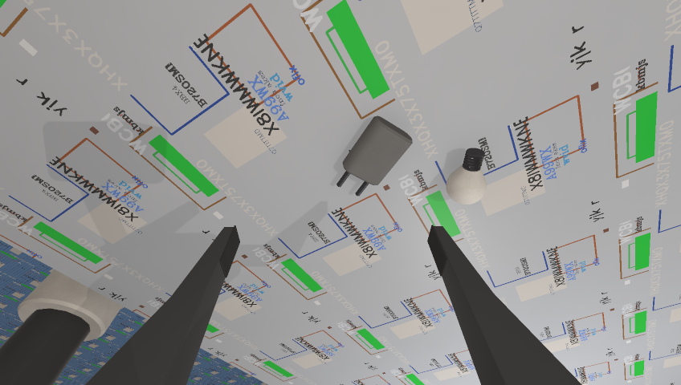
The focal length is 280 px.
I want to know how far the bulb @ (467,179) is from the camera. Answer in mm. The camera is 222 millimeters from the bulb @ (467,179).
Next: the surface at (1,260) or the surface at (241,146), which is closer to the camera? Going with the surface at (241,146).
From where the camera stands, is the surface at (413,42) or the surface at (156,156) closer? The surface at (413,42) is closer to the camera.
